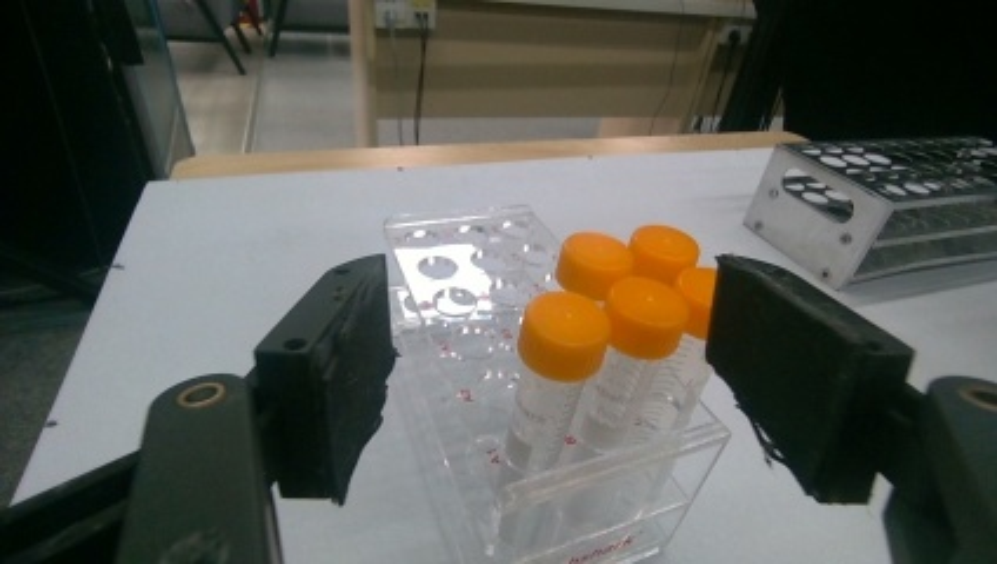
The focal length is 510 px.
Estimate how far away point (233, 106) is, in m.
2.555
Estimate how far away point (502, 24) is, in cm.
153.0
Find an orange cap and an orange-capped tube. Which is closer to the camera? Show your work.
Orange cap: at (565, 323), depth ≈ 11.9 cm
Orange-capped tube: at (593, 262), depth ≈ 14.2 cm
Comparison: 11.9 < 14.2
Closer to the camera: orange cap
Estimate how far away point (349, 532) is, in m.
0.194
